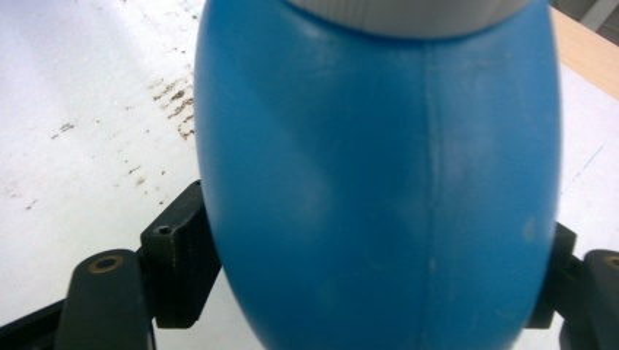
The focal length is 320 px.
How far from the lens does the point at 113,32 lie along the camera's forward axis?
266 mm

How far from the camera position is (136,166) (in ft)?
0.700

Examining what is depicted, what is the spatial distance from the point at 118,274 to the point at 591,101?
328 millimetres

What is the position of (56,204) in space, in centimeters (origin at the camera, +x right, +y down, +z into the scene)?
(-16.1, 1.9, 20.1)

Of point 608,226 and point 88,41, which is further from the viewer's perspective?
point 88,41

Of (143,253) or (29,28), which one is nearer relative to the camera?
(143,253)

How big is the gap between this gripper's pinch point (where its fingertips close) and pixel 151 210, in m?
0.141

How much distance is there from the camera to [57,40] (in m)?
0.262

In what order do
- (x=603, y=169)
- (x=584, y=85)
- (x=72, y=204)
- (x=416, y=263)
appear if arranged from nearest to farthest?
(x=416, y=263), (x=72, y=204), (x=603, y=169), (x=584, y=85)

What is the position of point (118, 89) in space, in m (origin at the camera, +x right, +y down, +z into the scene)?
(-0.145, -0.065, 0.241)

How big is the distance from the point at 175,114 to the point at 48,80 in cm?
10.8

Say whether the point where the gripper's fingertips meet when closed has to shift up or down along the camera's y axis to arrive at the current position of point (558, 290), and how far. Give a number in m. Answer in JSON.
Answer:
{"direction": "down", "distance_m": 0.020}

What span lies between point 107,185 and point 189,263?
0.171m

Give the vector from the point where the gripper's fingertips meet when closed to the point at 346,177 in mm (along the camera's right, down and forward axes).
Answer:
(-2, -6, -56)

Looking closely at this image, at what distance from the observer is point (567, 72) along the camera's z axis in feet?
0.854

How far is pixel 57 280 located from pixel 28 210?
5.3 centimetres

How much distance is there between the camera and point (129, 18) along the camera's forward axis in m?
0.275

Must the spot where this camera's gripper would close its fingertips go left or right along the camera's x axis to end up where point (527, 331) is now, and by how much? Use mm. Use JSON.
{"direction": "right", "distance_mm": 113}

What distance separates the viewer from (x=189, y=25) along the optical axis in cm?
27.3

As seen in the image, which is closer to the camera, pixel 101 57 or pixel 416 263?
pixel 416 263

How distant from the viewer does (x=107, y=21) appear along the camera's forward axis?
27.2cm

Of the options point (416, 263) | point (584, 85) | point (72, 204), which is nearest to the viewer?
point (416, 263)

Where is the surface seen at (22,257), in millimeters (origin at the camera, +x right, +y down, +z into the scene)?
(-169, 49, 187)

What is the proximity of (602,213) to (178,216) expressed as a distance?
260mm

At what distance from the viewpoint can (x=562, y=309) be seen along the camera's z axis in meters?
0.071

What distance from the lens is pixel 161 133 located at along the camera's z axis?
0.225 metres

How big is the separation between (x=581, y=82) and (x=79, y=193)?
15.10 inches
